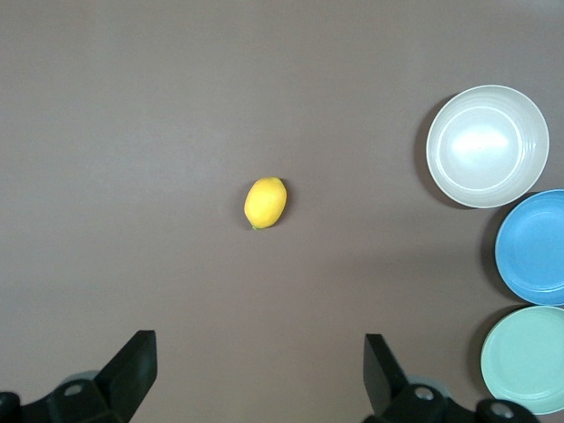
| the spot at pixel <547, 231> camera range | 59 centimeters |
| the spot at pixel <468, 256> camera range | 61 centimeters |
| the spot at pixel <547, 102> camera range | 59 centimeters |
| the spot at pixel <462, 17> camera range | 58 centimeters |
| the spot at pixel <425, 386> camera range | 11 centimeters |
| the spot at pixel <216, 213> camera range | 62 centimeters |
